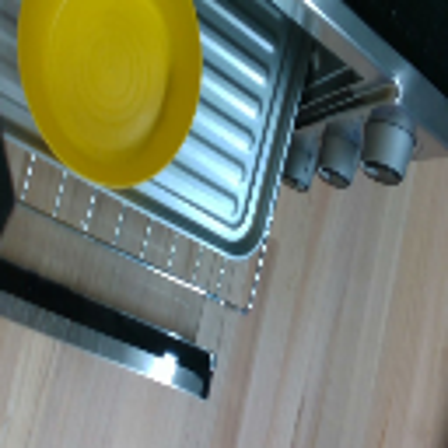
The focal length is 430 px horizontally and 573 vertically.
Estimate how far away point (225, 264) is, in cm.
46.9
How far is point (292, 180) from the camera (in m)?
0.433
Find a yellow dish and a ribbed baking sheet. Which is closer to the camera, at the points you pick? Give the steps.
Yellow dish: pixel (106, 89), depth ≈ 32.3 cm
Ribbed baking sheet: pixel (236, 148), depth ≈ 36.4 cm
Comparison: 32.3 < 36.4
Answer: yellow dish
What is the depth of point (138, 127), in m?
0.326
